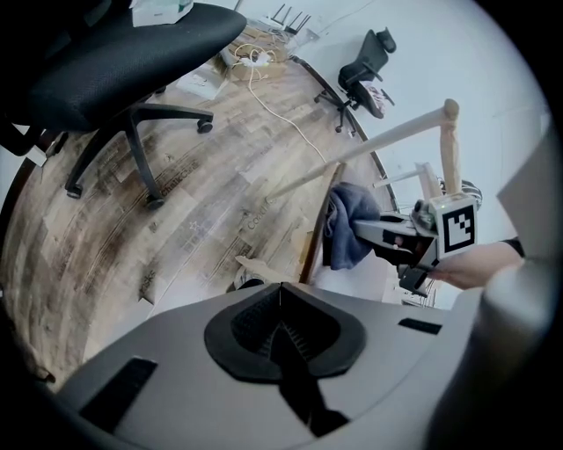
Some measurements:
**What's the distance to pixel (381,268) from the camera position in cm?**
About 33.9 cm.

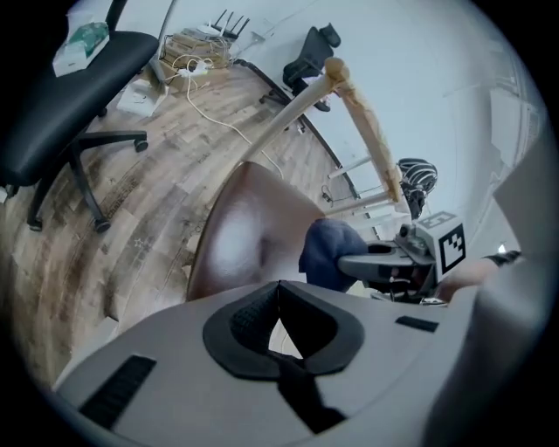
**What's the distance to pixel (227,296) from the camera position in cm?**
About 8.0 cm.

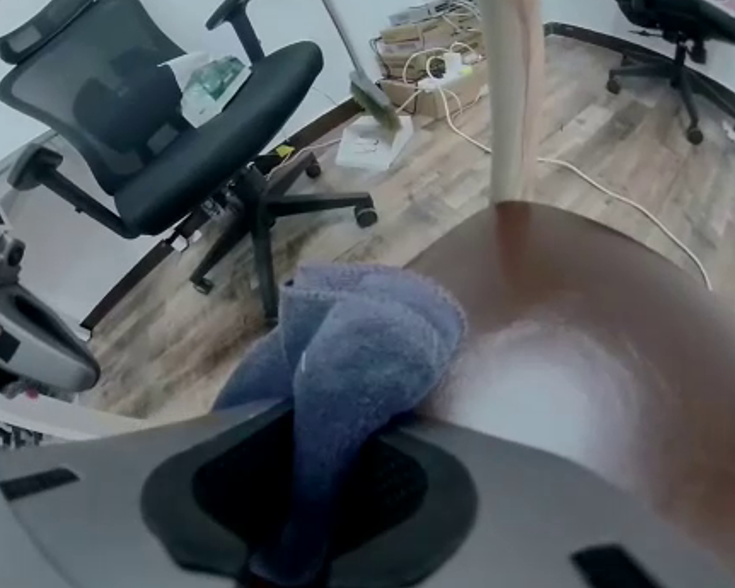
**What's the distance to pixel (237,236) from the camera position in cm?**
About 73.2 cm.

